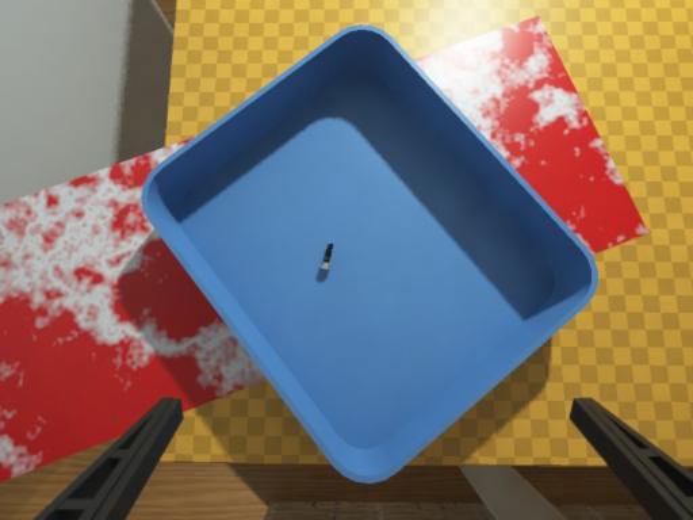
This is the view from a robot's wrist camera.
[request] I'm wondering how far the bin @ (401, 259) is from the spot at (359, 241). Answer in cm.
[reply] It's about 4.1 centimetres.
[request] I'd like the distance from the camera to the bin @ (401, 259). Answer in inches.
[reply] Maybe 13.0 inches.
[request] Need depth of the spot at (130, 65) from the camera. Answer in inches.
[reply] 32.9 inches or so.
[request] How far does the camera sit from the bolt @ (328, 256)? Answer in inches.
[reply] About 12.8 inches.
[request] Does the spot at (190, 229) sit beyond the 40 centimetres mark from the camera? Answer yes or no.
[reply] No
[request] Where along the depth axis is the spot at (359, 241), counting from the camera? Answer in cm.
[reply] Roughly 33.4 centimetres.
